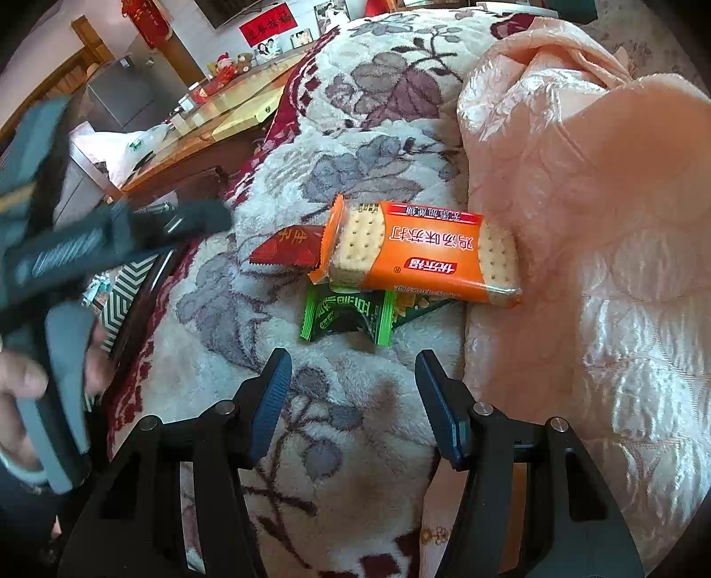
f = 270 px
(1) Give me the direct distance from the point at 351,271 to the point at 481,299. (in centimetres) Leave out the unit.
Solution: 7.1
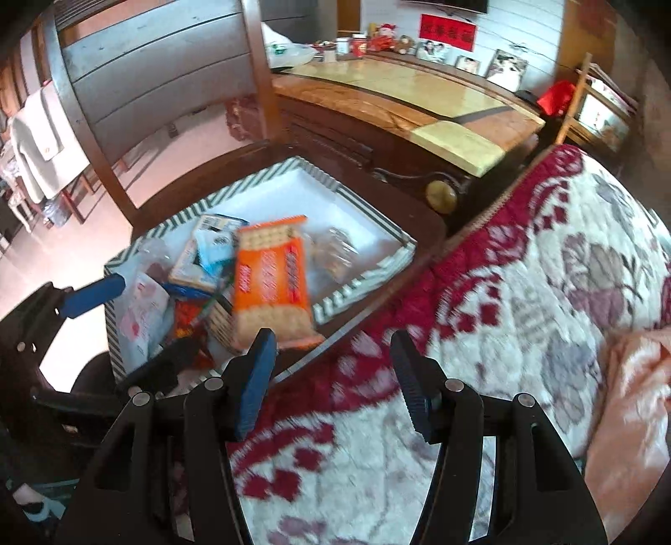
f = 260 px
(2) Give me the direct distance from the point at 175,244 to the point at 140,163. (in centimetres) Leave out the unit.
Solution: 175.8
